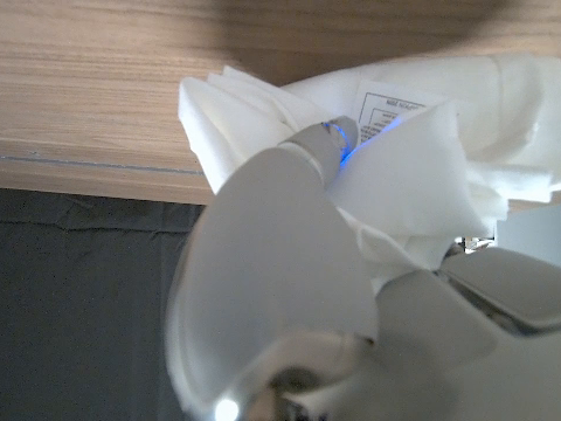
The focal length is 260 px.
> Of the surface at (175,194) and the surface at (63,284), which lies nearer to the camera? Reply in plain English.
The surface at (175,194), by the look of it.
> Let me know the depth of the surface at (99,319). Roughly is fine. Reply in plain English.
Depth: 0.75 metres.
> Find the depth of the surface at (229,48). Roughly is fine. Reply in plain English.
About 0.17 metres from the camera.
> Work out which of the surface at (84,358) and the surface at (40,144) is closer to the camera. Reply in plain English.
The surface at (40,144) is nearer.
> I'd like the distance from the camera to the surface at (210,53). Roughly is fine. Reply in plain English.
The camera is 0.18 metres from the surface at (210,53).
> Please give distance of the surface at (229,48) from the surface at (99,319). Roughly is fine. Reply in plain English.
Somewhere around 0.87 metres.
